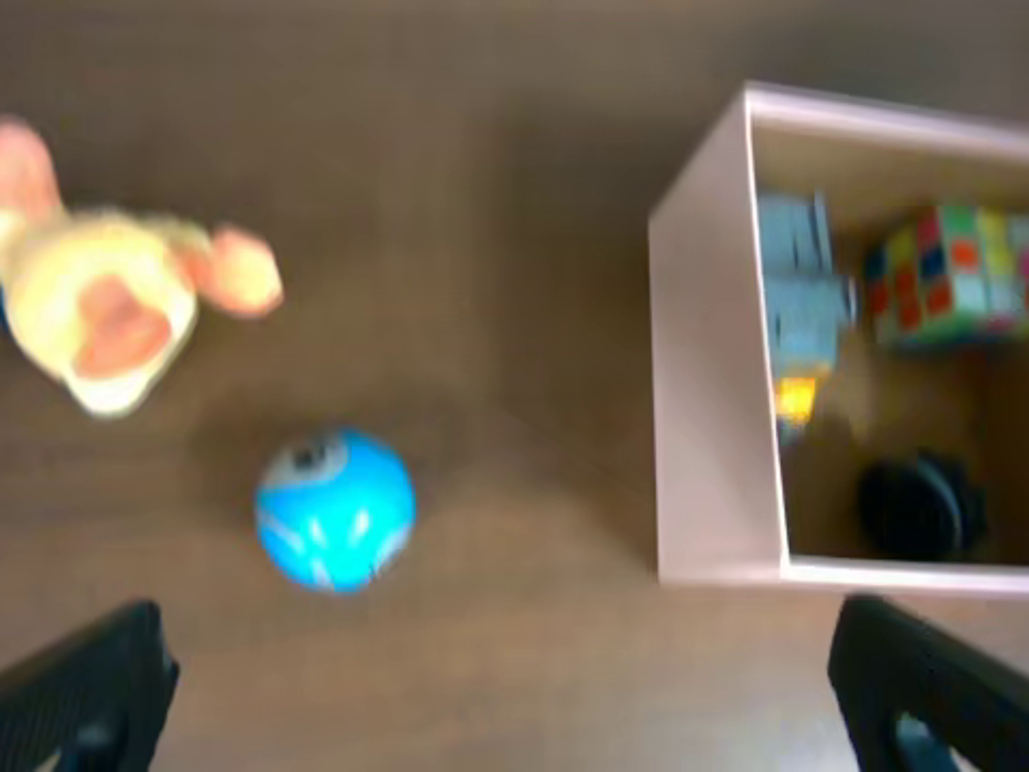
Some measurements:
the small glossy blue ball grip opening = 5.8 cm
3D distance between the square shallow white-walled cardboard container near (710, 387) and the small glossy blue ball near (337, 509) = 15.1 cm
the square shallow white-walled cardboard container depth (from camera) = 27.9 cm
